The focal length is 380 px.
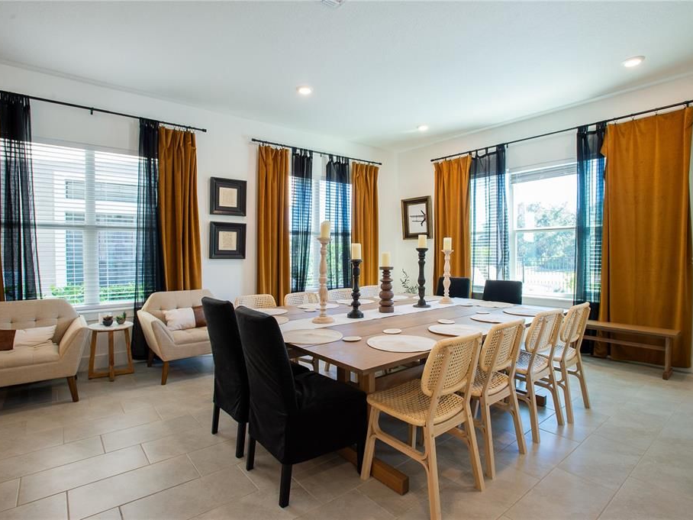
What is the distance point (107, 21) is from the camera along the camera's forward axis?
8.74 feet

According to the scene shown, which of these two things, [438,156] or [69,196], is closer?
[69,196]

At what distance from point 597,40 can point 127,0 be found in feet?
11.1

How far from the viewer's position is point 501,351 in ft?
6.60

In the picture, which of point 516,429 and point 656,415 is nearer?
point 516,429

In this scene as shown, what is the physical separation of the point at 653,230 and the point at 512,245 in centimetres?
152

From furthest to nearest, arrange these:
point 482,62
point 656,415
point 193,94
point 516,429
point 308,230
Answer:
point 308,230, point 193,94, point 482,62, point 656,415, point 516,429

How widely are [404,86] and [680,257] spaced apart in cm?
307

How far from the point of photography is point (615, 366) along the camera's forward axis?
3825mm

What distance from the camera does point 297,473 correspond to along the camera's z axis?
2.02m

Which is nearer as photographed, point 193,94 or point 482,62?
point 482,62

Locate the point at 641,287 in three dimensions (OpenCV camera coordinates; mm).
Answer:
(2962, 275, 3838)

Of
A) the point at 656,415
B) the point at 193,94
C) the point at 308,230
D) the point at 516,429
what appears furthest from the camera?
the point at 308,230

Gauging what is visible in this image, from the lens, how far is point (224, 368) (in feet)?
7.28

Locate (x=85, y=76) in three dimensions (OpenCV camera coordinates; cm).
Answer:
(-245, -172, 356)

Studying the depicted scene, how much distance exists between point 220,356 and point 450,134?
4.58 meters

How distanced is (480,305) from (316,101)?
273cm

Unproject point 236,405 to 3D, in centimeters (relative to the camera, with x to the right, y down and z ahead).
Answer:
(-62, 83, 216)

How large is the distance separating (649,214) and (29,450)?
17.5 ft

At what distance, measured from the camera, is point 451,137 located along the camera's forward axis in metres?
5.55

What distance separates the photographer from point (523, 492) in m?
1.86

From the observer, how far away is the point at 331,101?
4.18 m

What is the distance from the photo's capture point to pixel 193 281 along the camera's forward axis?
13.7 ft
